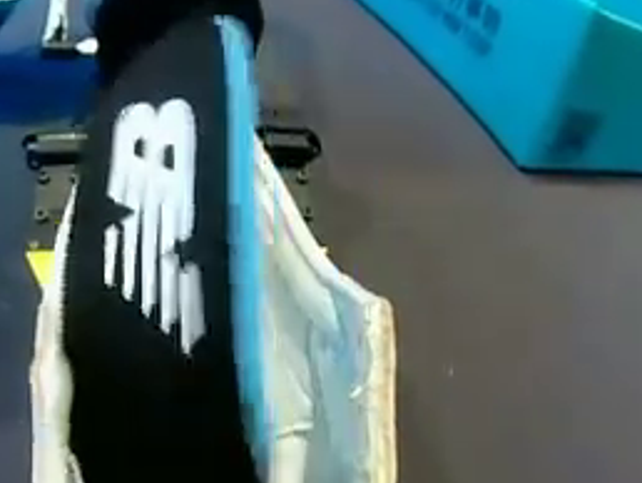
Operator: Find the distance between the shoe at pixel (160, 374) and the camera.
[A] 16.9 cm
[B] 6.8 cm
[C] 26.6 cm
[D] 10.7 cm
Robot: D
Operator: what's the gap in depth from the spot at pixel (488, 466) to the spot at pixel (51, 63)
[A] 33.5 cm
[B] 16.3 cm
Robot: B
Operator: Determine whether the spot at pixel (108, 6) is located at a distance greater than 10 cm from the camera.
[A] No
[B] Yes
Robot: B
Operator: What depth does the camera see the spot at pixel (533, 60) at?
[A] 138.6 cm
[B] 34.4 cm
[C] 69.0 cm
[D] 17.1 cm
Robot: B
